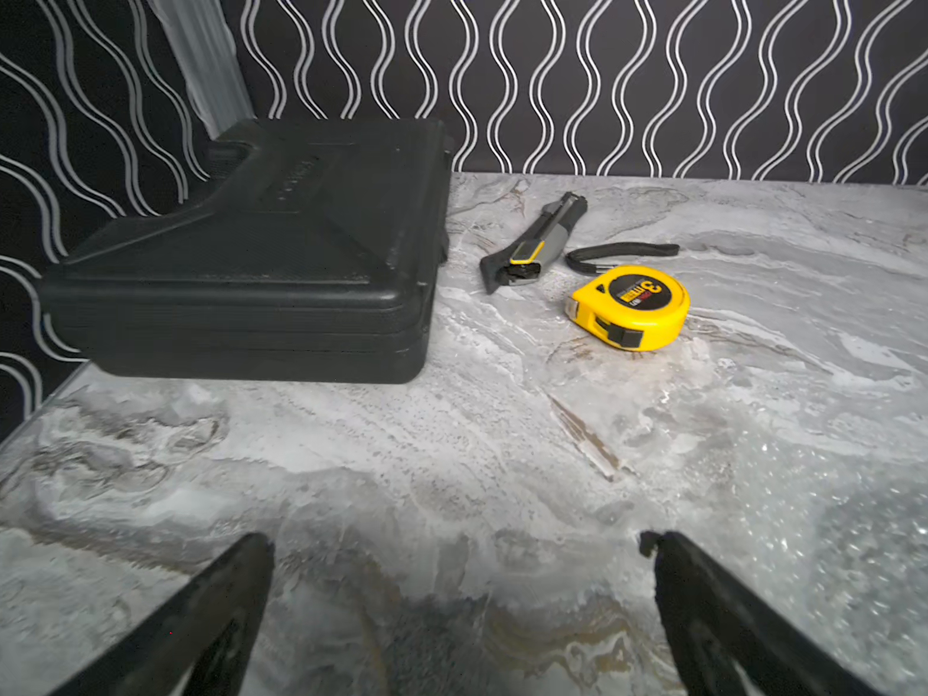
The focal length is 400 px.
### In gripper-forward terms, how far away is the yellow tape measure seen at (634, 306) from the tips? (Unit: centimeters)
15

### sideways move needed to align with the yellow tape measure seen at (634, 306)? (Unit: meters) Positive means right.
0.10

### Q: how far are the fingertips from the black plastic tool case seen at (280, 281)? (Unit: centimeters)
16

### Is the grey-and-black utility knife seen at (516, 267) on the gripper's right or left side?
right

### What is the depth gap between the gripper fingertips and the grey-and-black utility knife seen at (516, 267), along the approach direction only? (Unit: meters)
0.21

